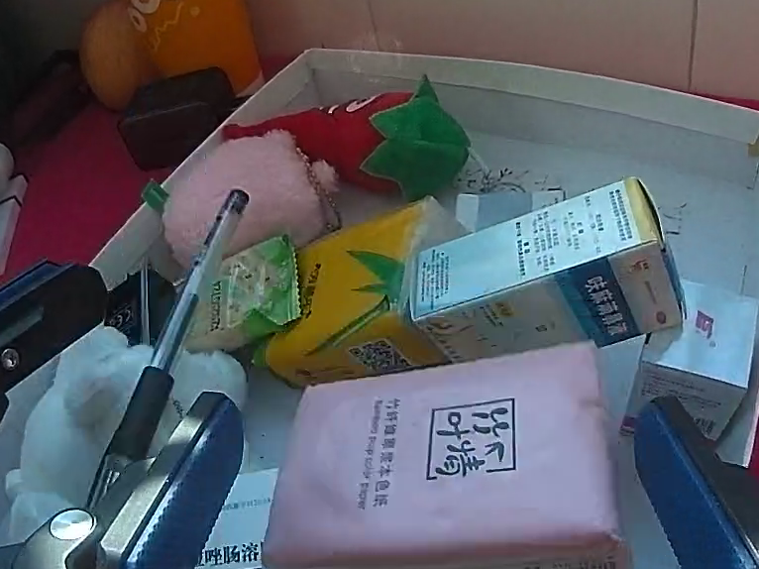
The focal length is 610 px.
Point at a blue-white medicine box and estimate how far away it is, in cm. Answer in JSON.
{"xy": [542, 269], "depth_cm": 15.0}
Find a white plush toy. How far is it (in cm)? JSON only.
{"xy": [78, 406], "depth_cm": 16.7}
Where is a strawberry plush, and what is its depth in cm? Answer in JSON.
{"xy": [364, 138], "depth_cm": 26.0}
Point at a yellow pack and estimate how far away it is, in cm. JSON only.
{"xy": [356, 306], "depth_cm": 18.7}
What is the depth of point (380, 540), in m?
0.099
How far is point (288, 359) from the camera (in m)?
0.205
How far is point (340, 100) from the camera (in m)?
0.339
